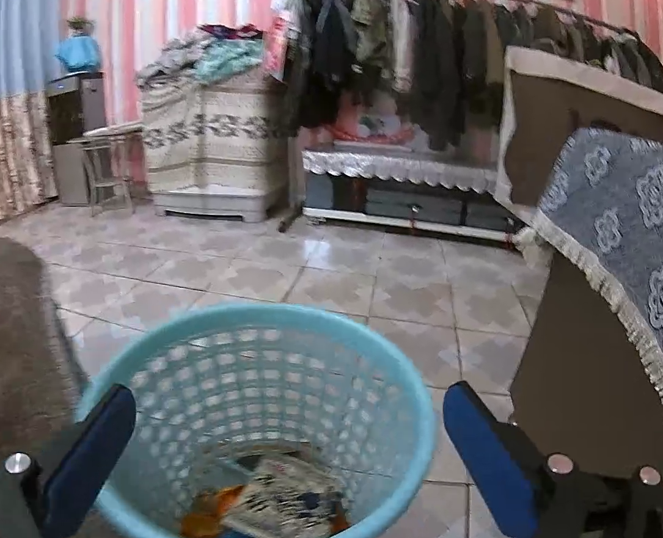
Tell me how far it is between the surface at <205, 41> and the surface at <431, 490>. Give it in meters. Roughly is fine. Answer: The distance separating the surface at <205, 41> and the surface at <431, 490> is roughly 2.2 m.
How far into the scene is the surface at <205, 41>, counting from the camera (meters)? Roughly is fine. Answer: In this image, the depth of the surface at <205, 41> is roughly 1.8 m.
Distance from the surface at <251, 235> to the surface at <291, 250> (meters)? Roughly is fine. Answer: The actual distance between the surface at <291, 250> and the surface at <251, 235> is close to 0.3 m.
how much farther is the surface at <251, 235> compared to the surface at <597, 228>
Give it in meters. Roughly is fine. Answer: Relative to the surface at <597, 228>, the surface at <251, 235> is further back by 1.4 m.
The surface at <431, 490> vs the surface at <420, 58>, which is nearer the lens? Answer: Depth-wise, of the surface at <431, 490> and the surface at <420, 58>, the nearer is the surface at <431, 490>.
